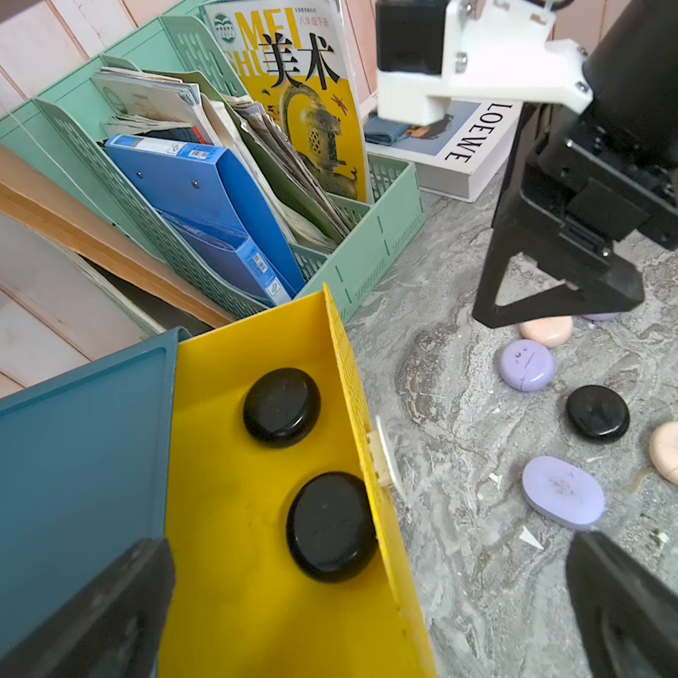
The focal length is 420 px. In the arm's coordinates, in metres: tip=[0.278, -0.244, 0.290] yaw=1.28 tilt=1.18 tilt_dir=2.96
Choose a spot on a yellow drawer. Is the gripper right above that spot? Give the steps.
Yellow drawer: at (220, 576)
Where the gripper would land: (472, 641)
Error right in the image ≈ -0.112 m
Error up in the image ≈ 0.018 m
Image right, in the arm's axes = (cos(yaw), sin(yaw)) = (cos(1.28), sin(1.28)) = (0.287, 0.958)
Image up, in the arm's axes = (-sin(yaw), cos(yaw)) = (-0.958, 0.287)
Move = error right · image right + error up · image up = -0.112 · (0.287, 0.958) + 0.018 · (-0.958, 0.287) = (-0.049, -0.102) m
Goal = tip + move = (0.278, -0.244) + (-0.049, -0.102) = (0.229, -0.346) m
Distance to move = √((-0.049)² + (-0.102)²) = 0.113 m
Lined up (within 0.02 m)? 0.113 ≥ 0.02, so no
